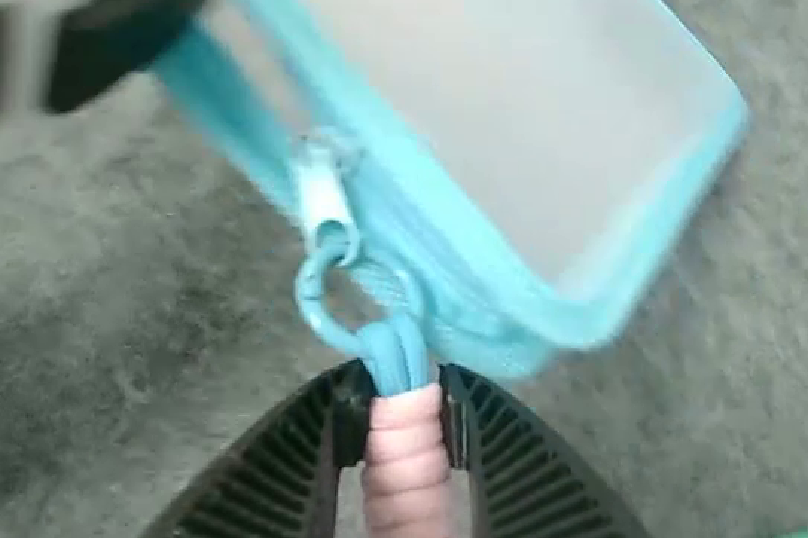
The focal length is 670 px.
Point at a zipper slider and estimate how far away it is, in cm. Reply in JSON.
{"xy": [323, 161], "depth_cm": 13.3}
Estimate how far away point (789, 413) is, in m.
0.255
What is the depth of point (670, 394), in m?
0.249
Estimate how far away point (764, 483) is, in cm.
24.6
